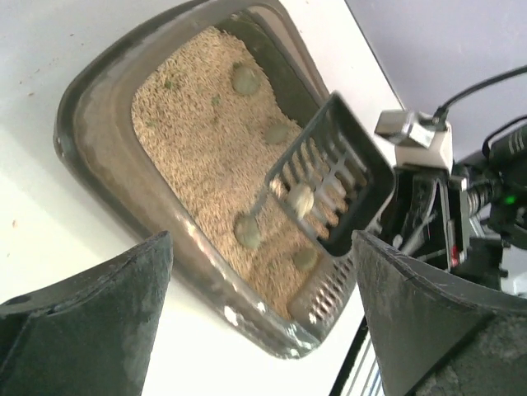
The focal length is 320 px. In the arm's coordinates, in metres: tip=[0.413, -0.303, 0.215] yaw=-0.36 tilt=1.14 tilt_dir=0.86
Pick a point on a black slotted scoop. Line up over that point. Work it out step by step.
Black slotted scoop: pixel (333, 158)
Spot straight below the gripper: (140, 243)
Gap right in the picture: about 0.109 m
Gap up in the picture: about 0.068 m
Picture right, in the arm's axes = (cos(yaw), sin(yaw)) = (cos(-0.36), sin(-0.36)) = (0.936, -0.352)
Picture up, in the arm's axes = (-sin(yaw), cos(yaw)) = (0.352, 0.936)
Move = gap right * picture right + gap up * picture up = 0.109 * (0.936, -0.352) + 0.068 * (0.352, 0.936) = (0.126, 0.025) m
Goal = tip + move = (0.413, -0.303) + (0.126, 0.025) = (0.539, -0.278) m
Distance to move = sqrt(0.126^2 + 0.025^2) = 0.128 m
Lined up before moving (within 0.02 m)? 0.128 >= 0.02, so no
